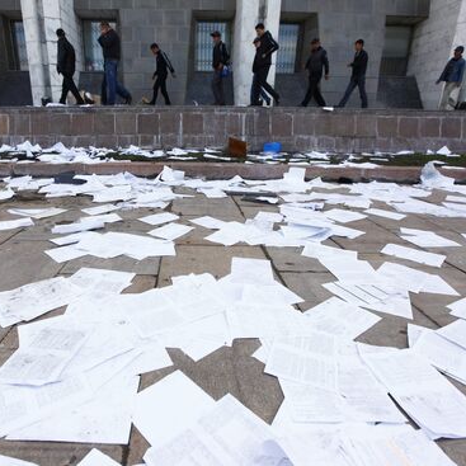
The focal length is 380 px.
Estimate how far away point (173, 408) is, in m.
1.241
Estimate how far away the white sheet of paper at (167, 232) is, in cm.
307.0
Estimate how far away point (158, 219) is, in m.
3.432
